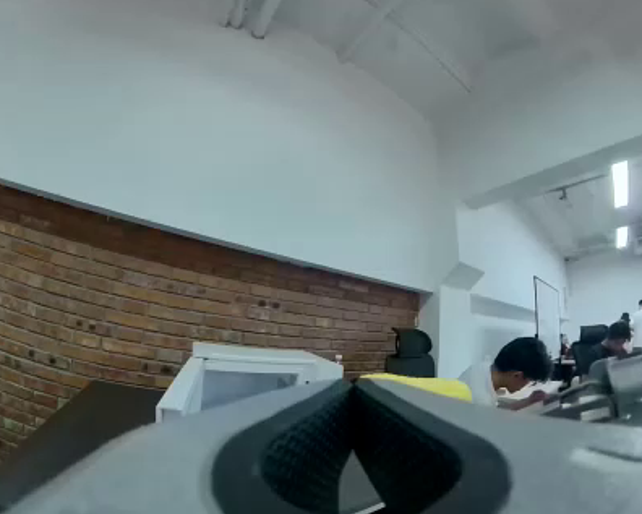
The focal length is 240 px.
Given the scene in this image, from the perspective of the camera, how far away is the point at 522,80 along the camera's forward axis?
1.274m

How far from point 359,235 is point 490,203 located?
116.8 centimetres

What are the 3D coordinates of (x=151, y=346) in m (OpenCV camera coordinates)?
(-0.725, 0.367, 0.916)

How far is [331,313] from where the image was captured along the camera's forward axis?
133.7cm

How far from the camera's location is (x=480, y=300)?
6.180 ft

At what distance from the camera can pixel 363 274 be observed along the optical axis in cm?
133.1

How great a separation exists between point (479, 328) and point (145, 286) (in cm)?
235.4

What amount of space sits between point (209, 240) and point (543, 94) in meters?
2.299

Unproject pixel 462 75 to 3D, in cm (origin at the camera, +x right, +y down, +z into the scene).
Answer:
(119.3, -163.2, 165.7)

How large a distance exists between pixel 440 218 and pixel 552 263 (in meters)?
3.633

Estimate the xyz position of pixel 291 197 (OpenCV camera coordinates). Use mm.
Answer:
(-153, -301, 1220)

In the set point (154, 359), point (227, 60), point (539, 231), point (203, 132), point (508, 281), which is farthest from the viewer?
point (539, 231)

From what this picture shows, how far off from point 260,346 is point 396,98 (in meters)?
2.198

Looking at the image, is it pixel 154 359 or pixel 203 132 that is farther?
pixel 203 132

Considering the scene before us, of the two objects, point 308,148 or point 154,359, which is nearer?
point 154,359

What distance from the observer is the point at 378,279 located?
1391mm

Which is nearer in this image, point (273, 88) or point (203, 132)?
point (203, 132)

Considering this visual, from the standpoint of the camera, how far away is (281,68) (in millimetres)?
1360

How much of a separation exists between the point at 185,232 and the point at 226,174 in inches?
12.63

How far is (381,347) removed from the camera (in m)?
1.448

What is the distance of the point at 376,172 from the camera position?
5.075ft

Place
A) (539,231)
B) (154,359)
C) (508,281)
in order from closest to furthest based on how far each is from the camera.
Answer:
(154,359)
(508,281)
(539,231)

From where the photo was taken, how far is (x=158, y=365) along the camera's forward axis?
909 millimetres
